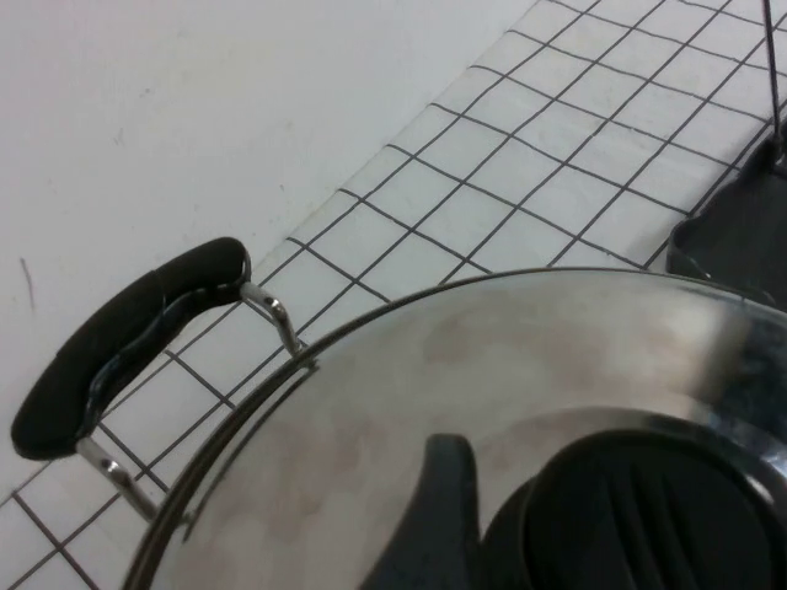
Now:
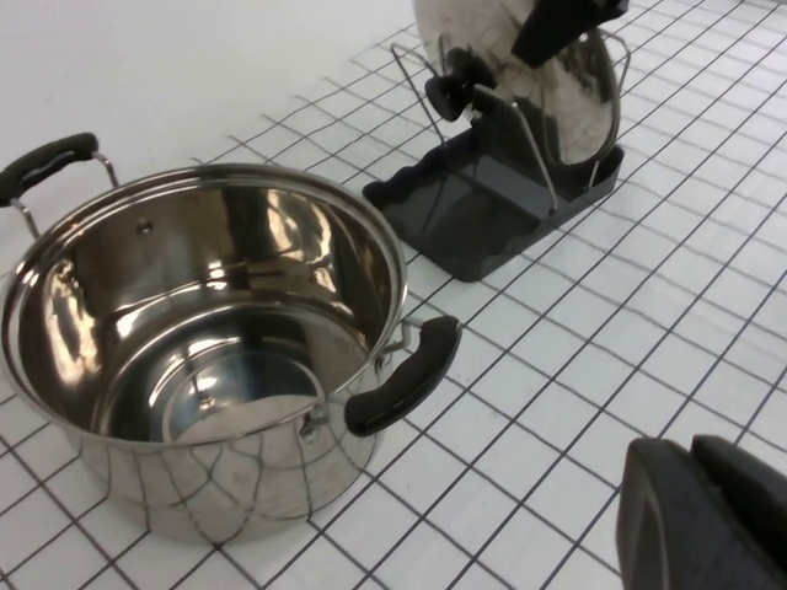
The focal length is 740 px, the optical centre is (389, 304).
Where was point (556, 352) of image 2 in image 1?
out of view
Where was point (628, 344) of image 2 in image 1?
out of view
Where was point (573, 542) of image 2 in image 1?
out of view
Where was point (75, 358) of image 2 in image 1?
out of view
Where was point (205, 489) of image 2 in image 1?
out of view
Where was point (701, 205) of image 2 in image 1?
out of view
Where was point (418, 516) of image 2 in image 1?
out of view
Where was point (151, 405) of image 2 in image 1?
out of view
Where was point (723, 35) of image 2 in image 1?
out of view
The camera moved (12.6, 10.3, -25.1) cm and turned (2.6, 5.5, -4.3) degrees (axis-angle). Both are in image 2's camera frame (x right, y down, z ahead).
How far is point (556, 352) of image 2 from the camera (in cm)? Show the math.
Same point in image 1: out of view, so can't triangulate
Depth: about 57.3 cm
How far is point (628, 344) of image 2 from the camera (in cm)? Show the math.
Same point in image 1: out of view, so can't triangulate
Depth: about 57.7 cm
